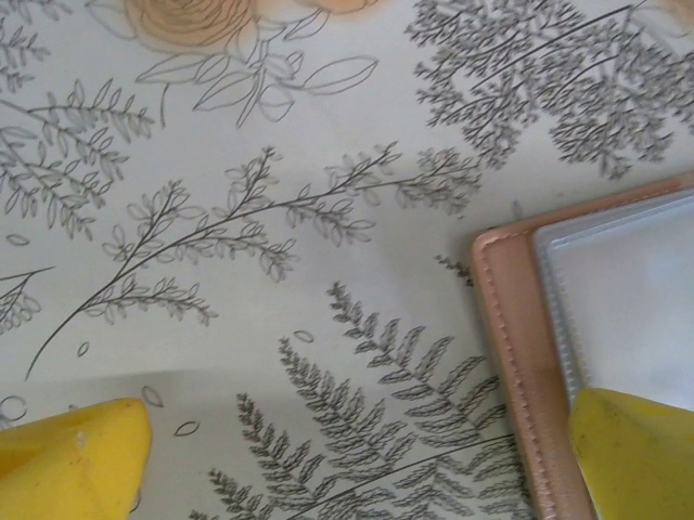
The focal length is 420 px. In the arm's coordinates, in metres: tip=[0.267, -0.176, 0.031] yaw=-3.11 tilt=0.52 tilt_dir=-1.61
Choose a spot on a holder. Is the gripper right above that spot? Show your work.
Holder: pixel (521, 358)
Going straight down, the gripper lands at: (355, 396)
Offset right in the image ≈ 0.042 m
Offset up in the image ≈ 0.010 m
Image right, in the arm's axes = (cos(yaw), sin(yaw)) = (cos(-3.11), sin(-3.11)) = (-1.000, -0.032)
Image up, in the arm's axes = (-sin(yaw), cos(yaw)) = (0.032, -1.000)
Move = offset right * image right + offset up * image up = 0.042 * (-1.000, -0.032) + 0.010 * (0.032, -1.000) = (-0.042, -0.011) m
Target = tip + move = (0.267, -0.176) + (-0.042, -0.011) = (0.225, -0.187) m
Distance to move = sqrt((-0.042)^2 + (-0.011)^2) = 0.043 m
Lined up (within 0.02 m)? 0.043 >= 0.02, so no
